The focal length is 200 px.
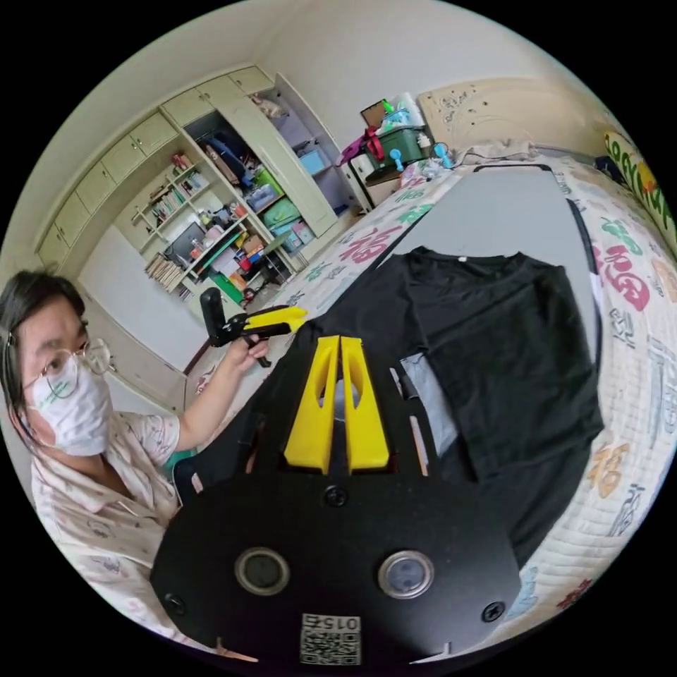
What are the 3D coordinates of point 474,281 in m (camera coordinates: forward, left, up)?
(0.392, -0.324, 0.153)

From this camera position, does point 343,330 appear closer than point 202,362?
Yes

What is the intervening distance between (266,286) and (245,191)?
6.164 ft

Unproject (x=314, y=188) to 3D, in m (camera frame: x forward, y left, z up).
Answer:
(2.950, 0.432, 2.859)

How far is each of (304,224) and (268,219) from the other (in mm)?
674

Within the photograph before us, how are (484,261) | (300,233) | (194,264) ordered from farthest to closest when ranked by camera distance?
(300,233), (194,264), (484,261)

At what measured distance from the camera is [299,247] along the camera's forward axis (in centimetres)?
341.3

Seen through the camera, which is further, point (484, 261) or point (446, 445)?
point (484, 261)

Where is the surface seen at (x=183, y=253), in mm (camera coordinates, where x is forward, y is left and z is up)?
(2645, 2711, 1616)

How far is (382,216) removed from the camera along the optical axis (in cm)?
110.6

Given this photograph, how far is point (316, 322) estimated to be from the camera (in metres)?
0.59

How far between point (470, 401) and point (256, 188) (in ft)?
13.15

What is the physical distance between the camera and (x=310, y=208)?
121.10 inches

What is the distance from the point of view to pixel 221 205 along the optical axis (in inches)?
110.53

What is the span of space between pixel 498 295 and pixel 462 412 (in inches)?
10.43

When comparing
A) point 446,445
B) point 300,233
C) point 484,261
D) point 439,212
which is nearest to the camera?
point 446,445

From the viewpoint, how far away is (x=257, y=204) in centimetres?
267.4

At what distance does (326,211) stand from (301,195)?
60.0 centimetres

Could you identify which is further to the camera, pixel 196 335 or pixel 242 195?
pixel 196 335

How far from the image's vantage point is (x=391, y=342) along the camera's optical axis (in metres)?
0.42

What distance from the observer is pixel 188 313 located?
10.953 ft

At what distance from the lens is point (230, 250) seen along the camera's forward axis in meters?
3.04

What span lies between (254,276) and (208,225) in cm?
133.5
